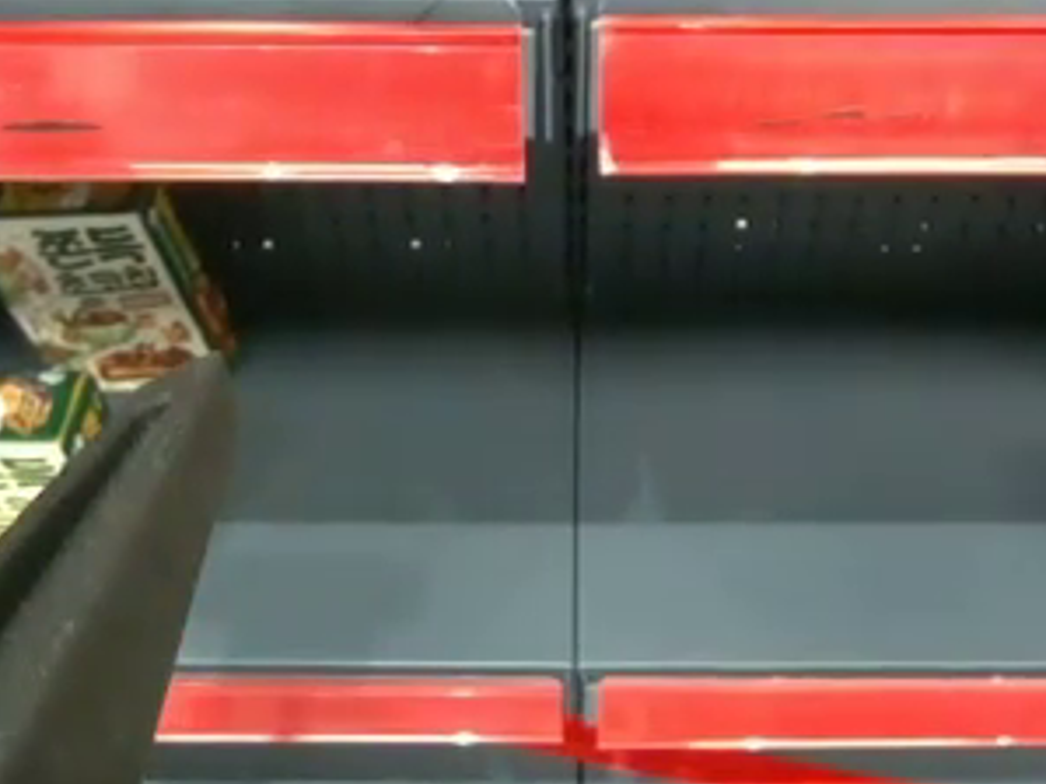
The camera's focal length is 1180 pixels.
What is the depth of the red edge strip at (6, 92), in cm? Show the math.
Real span ≈ 3.9 cm
Endpoints: (5, 176), (7, 25)
Span in the image = sqrt((7 - 5)^2 + (176 - 25)^2) = 151 px
Depth = focal length * real span / span in the image = 1180 * 3.9 / 151 = 30.5 cm
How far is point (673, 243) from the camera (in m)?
0.770
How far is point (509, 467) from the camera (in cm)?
72.4
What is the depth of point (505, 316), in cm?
79.0
